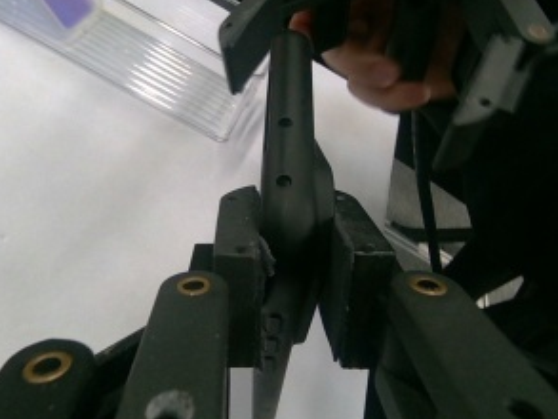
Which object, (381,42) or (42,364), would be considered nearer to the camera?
(42,364)

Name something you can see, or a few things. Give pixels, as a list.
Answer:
- case (294, 179)

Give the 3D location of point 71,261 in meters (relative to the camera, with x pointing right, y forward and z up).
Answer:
(-0.124, 0.236, -0.031)

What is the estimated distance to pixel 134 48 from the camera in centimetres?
38.0

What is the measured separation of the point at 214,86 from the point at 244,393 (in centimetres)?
28.3

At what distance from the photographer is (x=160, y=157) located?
0.318 meters

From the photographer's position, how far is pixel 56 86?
0.310m

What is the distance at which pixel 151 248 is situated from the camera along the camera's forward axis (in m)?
0.267

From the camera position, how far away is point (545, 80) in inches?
10.02

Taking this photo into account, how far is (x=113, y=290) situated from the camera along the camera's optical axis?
0.782 ft

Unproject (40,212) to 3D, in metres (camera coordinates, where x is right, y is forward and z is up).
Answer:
(-0.149, 0.245, -0.002)

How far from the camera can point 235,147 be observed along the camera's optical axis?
14.38 inches

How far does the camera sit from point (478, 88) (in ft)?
0.408

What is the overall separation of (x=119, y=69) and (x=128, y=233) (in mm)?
169

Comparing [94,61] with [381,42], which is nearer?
[381,42]

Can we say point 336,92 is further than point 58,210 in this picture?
Yes

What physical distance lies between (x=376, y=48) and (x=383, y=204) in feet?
0.793

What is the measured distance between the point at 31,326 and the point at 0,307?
0.062 ft
